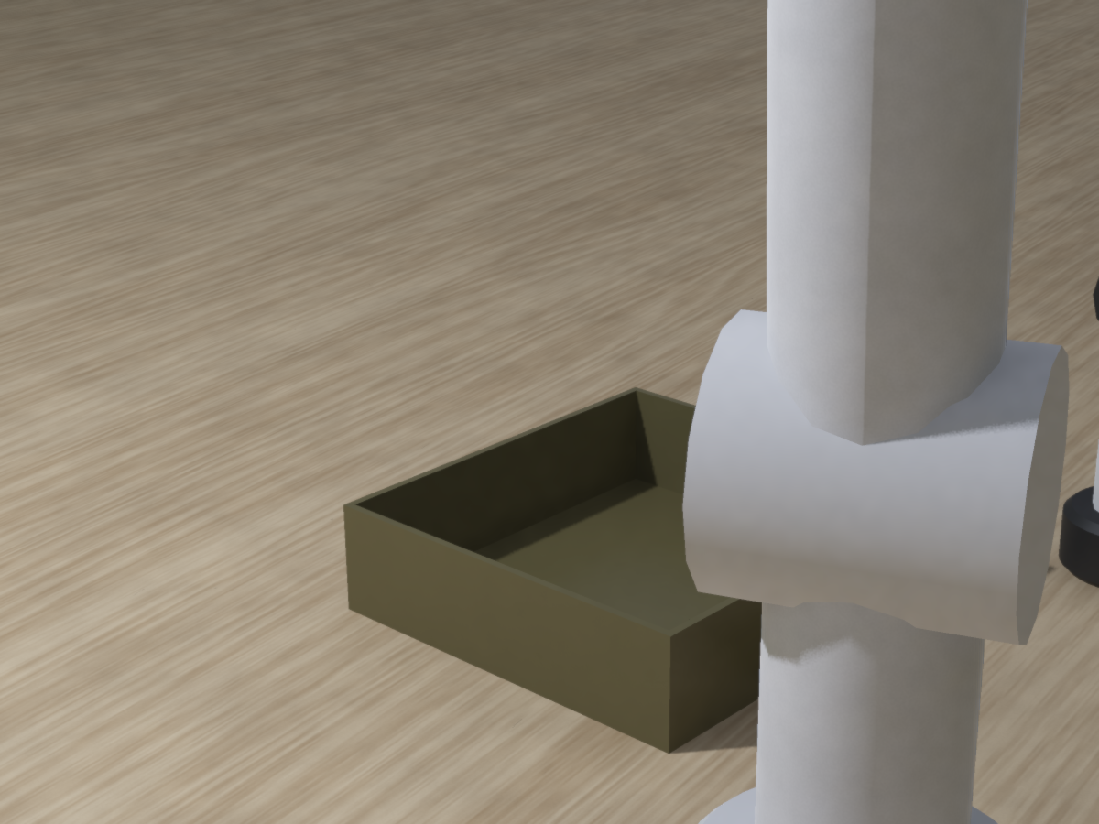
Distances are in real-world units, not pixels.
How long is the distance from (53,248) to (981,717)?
0.987 meters

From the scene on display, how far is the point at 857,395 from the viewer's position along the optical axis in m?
0.616

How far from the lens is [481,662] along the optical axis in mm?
940

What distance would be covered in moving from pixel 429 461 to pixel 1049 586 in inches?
14.82

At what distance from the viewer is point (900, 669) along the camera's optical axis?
653 mm

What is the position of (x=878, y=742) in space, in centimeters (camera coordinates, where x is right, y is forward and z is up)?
(11.2, 66.4, -11.2)

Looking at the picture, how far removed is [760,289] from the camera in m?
1.499

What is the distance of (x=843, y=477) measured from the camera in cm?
62.4

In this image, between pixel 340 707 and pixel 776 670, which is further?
pixel 340 707

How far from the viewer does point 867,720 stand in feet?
2.171

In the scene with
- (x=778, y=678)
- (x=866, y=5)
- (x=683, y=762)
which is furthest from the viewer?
(x=683, y=762)

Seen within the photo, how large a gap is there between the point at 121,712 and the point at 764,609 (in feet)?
1.165

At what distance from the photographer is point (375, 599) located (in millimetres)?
983

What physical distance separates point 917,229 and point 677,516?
0.523m

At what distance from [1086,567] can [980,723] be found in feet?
0.532

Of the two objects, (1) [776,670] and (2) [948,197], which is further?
(1) [776,670]

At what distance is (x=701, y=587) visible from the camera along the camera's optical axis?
672 mm

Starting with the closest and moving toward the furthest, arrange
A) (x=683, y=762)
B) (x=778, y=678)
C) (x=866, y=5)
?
(x=866, y=5), (x=778, y=678), (x=683, y=762)

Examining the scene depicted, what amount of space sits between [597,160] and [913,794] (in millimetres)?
1272

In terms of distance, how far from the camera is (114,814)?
2.708 feet

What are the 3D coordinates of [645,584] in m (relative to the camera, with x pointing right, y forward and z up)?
(0.050, 1.018, -0.090)

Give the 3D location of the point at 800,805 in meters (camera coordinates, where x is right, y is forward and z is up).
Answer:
(0.088, 0.685, -0.138)
